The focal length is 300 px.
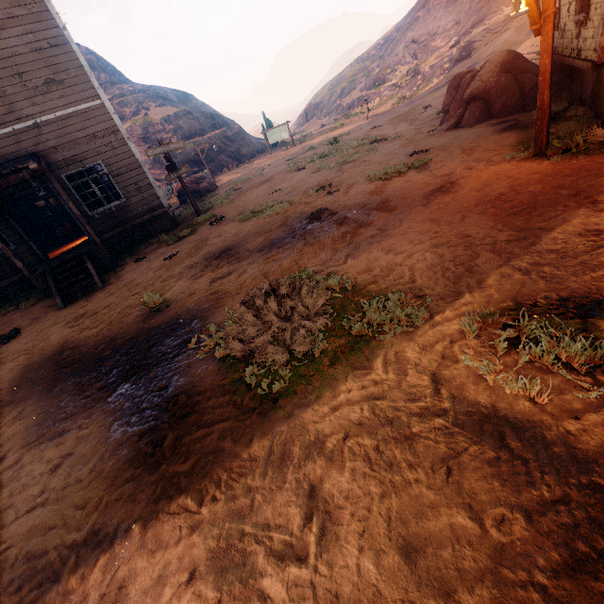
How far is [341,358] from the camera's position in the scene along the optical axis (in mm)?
3221

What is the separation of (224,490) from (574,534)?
2236 millimetres

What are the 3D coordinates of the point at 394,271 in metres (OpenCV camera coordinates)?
(1.34, -0.45, 4.40)

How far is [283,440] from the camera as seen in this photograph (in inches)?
103

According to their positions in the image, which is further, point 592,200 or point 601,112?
point 601,112

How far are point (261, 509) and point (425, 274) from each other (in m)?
3.30

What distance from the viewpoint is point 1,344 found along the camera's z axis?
315 inches

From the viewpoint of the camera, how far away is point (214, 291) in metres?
5.95

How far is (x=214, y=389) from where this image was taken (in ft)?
11.3

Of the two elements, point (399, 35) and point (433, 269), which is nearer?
point (433, 269)

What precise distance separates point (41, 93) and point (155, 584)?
14.1 meters

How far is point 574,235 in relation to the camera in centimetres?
364

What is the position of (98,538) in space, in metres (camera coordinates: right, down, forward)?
(-1.63, 1.90, 2.42)

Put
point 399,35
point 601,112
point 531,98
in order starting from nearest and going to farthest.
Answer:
point 601,112
point 531,98
point 399,35

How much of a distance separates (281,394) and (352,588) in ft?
5.20

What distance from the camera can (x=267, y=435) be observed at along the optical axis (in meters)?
2.72

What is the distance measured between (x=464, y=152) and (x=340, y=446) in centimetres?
875

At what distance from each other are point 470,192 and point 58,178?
517 inches

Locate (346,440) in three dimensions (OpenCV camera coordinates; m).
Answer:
(0.37, 1.13, 2.46)

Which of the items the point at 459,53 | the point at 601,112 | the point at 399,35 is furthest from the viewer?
the point at 399,35

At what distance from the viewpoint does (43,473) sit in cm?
325

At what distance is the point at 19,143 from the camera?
10.0 m

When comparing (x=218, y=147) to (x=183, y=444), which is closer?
(x=183, y=444)
